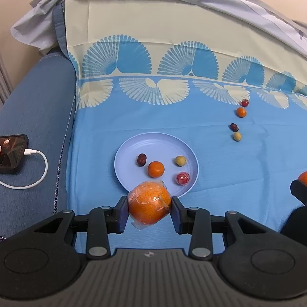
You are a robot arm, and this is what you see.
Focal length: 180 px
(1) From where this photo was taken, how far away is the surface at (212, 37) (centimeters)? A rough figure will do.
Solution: 58 centimeters
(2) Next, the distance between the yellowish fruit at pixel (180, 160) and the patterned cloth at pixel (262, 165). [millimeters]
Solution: 261 millimeters
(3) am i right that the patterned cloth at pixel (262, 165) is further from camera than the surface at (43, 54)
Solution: no
